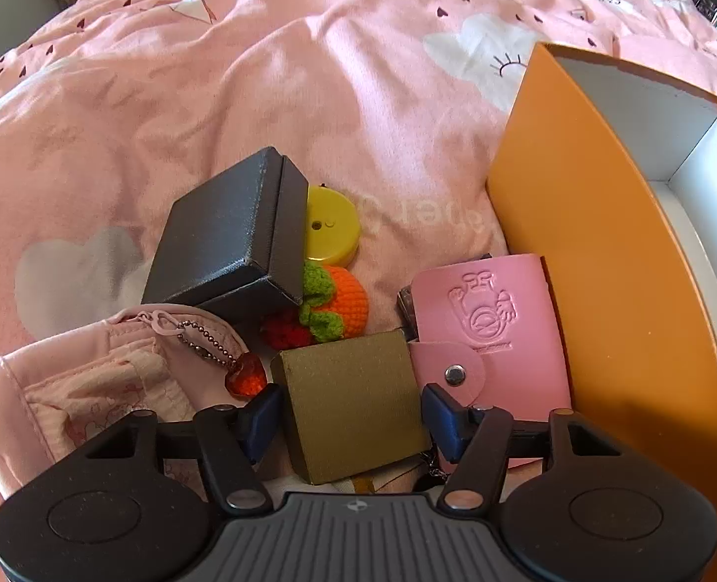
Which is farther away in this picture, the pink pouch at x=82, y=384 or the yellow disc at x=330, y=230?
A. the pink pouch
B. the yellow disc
B

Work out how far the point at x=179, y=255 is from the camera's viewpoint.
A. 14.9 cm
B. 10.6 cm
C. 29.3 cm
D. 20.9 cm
A

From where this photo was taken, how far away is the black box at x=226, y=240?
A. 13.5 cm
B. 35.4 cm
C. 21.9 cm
A

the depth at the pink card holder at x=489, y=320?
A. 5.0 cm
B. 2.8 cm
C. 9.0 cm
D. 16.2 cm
D

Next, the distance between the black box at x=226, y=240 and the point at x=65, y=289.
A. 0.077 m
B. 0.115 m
A

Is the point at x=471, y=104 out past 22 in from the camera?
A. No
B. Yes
A

